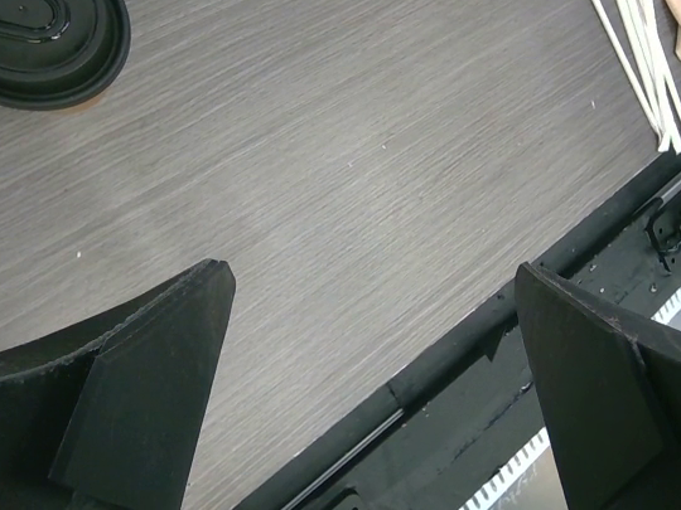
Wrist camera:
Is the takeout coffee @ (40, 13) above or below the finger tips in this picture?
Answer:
Above.
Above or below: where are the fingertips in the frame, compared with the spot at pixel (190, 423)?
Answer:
Above.
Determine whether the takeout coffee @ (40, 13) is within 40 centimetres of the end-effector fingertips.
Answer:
Yes.
